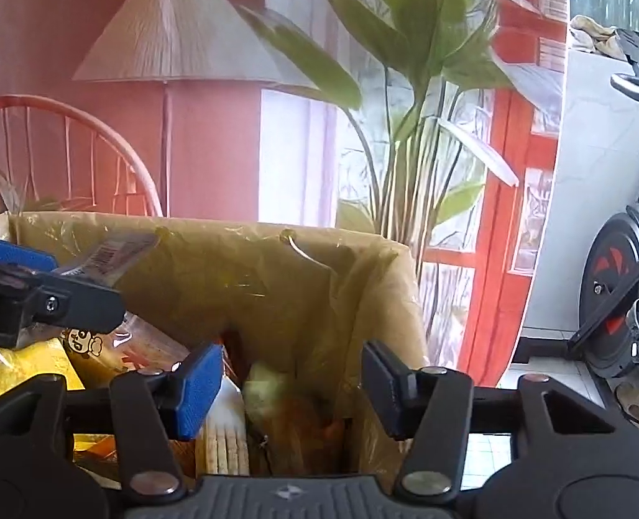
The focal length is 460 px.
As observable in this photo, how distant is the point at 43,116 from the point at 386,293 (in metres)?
0.461

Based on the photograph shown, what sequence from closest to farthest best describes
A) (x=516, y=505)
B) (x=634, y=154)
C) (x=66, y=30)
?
(x=516, y=505)
(x=66, y=30)
(x=634, y=154)

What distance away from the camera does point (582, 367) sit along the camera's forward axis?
1.300 m

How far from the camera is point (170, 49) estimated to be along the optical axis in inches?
17.76

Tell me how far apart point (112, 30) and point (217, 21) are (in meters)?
0.120

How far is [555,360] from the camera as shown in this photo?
53.57 inches

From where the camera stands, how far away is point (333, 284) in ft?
0.937

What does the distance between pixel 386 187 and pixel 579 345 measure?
1091mm

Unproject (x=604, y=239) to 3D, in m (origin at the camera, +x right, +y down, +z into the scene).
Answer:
(0.878, -0.051, 1.234)

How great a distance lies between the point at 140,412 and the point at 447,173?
19.95 inches

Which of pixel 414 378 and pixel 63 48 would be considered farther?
pixel 63 48

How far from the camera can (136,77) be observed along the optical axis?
459mm

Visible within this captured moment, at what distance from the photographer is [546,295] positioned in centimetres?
148.5

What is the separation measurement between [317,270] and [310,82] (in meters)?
0.283

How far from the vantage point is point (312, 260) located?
285mm

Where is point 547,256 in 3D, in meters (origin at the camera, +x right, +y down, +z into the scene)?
(0.775, -0.002, 1.446)

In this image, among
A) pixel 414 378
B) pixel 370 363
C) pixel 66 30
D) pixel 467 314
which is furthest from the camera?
pixel 467 314

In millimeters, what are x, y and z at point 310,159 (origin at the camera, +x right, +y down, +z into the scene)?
(-10, -114, 519)

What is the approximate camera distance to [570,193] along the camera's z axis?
1.368m

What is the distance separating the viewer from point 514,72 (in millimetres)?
497

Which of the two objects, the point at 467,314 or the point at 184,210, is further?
the point at 467,314

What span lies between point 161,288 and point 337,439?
15.2 centimetres

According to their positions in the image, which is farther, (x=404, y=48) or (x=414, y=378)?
(x=404, y=48)
